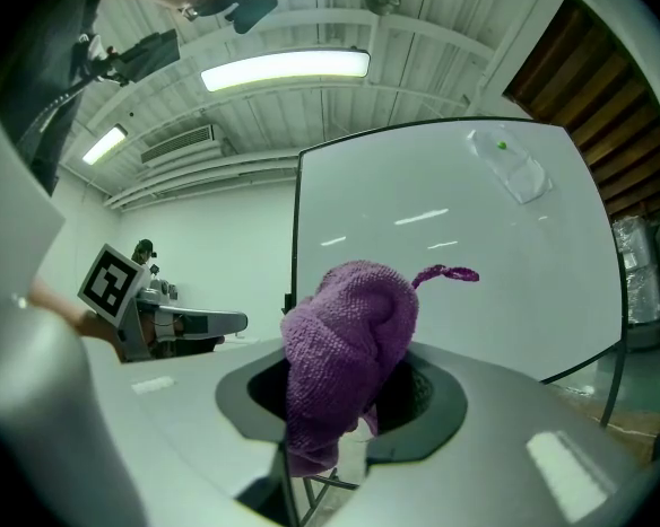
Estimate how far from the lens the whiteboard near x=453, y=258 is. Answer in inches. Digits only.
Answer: 15.3
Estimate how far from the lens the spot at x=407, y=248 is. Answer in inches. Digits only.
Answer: 17.4
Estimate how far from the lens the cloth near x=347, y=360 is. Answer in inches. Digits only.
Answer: 2.4
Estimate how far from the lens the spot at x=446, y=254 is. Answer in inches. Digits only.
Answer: 15.7
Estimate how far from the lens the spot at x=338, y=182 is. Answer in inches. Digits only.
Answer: 21.8
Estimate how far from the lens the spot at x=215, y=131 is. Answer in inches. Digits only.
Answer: 53.5
